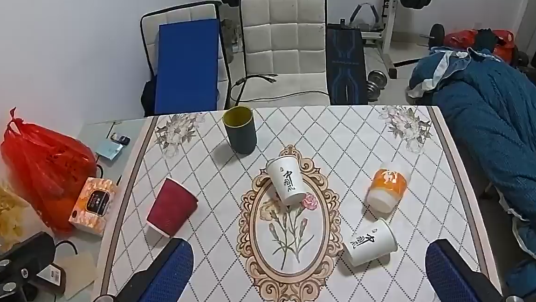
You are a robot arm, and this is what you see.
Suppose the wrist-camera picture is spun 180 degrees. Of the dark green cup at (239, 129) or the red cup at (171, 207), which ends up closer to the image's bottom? the dark green cup
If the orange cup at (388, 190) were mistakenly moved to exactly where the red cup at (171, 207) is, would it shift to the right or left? left
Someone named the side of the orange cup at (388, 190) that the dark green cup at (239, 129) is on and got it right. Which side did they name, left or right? left
